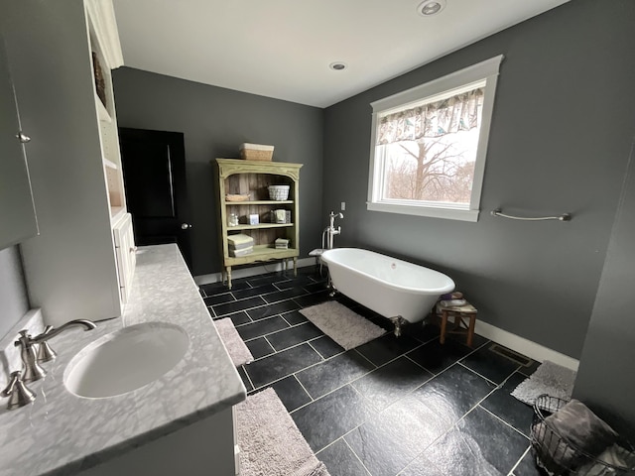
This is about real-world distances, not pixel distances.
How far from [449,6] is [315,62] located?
50.8 inches

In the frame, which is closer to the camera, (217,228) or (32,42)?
(32,42)

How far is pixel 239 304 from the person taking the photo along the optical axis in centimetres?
301

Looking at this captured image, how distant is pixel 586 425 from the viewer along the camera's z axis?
1261 millimetres

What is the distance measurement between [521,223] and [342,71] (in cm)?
233

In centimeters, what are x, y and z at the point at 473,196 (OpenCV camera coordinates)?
(144, -38, 237)

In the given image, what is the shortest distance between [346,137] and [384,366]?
3.08 m

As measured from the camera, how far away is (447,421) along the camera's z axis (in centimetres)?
154

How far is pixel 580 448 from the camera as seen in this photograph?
119 centimetres

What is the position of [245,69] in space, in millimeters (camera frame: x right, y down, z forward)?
(-793, -1854, 2838)

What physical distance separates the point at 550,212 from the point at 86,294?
2851 millimetres

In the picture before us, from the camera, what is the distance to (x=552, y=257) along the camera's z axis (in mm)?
1938

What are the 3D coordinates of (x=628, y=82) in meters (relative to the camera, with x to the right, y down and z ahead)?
(1.91, -0.95, 1.58)

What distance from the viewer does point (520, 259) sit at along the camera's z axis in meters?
2.11

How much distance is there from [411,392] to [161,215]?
9.92 feet

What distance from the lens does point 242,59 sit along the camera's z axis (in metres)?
2.60

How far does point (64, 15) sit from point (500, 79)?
2736 millimetres

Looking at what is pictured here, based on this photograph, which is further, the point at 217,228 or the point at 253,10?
the point at 217,228

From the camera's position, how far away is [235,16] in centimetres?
196

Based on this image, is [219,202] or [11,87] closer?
[11,87]

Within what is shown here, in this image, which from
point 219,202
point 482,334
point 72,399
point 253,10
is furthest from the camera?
point 219,202

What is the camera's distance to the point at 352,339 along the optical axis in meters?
2.33

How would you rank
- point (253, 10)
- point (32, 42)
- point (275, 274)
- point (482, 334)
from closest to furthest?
point (32, 42) → point (253, 10) → point (482, 334) → point (275, 274)
